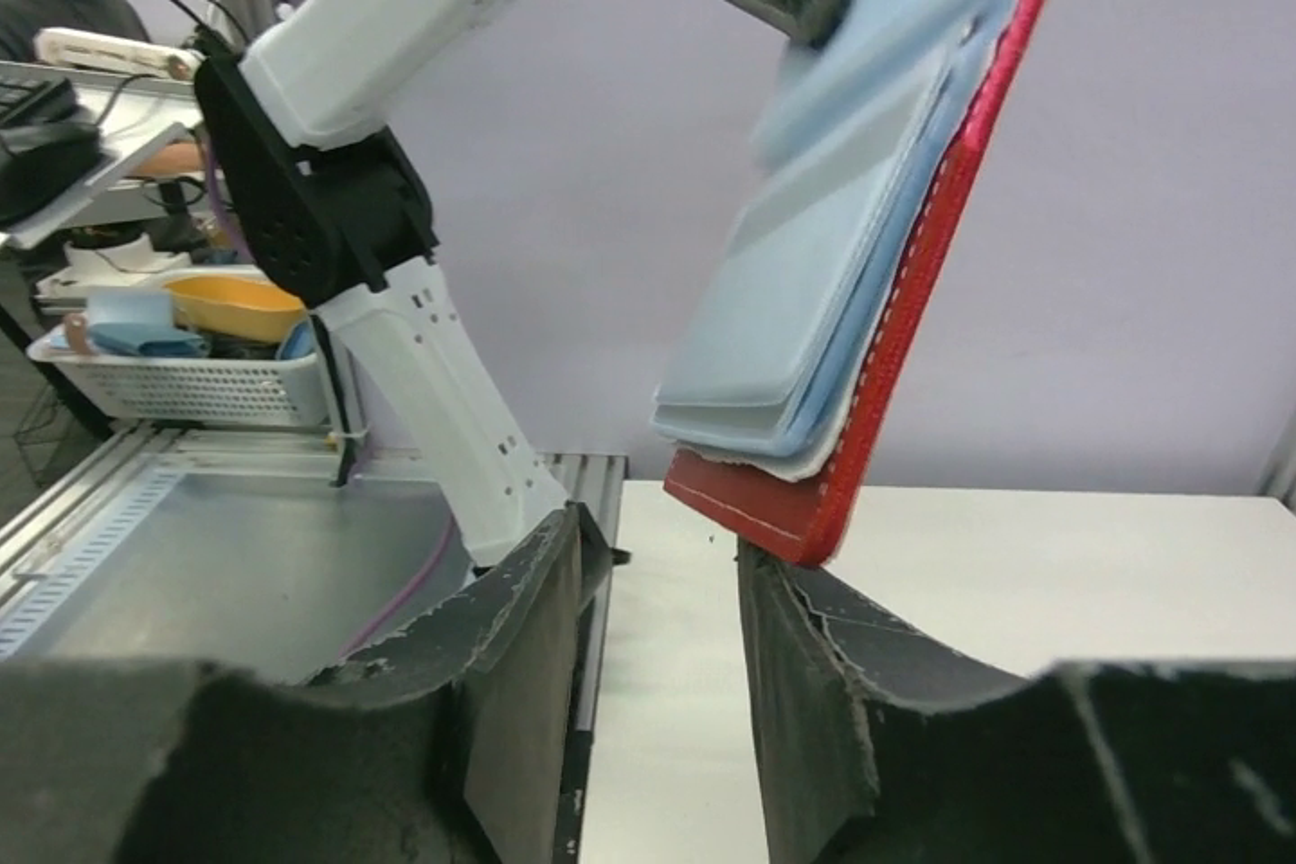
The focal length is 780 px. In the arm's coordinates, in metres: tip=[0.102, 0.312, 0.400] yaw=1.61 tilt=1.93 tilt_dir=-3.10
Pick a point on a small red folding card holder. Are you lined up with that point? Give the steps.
Small red folding card holder: at (789, 517)
Where the gripper would land, going straight down: below the picture
Offset right in the picture ≈ 0.020 m
Offset up in the picture ≈ -0.023 m (measured parallel to the ground, though from here the point appears above the landing spot)
Picture right, in the arm's axes = (cos(yaw), sin(yaw)) = (cos(1.61), sin(1.61)) = (-0.039, 0.999)
Picture up, in the arm's axes = (-sin(yaw), cos(yaw)) = (-0.999, -0.039)
Move = offset right * picture right + offset up * picture up = 0.020 * (-0.039, 0.999) + (-0.023) * (-0.999, -0.039) = (0.022, 0.021) m
Target = tip + move = (0.102, 0.312) + (0.022, 0.021) = (0.124, 0.333) m
Distance to move = sqrt(0.022^2 + 0.021^2) = 0.030 m
Lined up (within 0.02 m)? 0.030 >= 0.02, so no
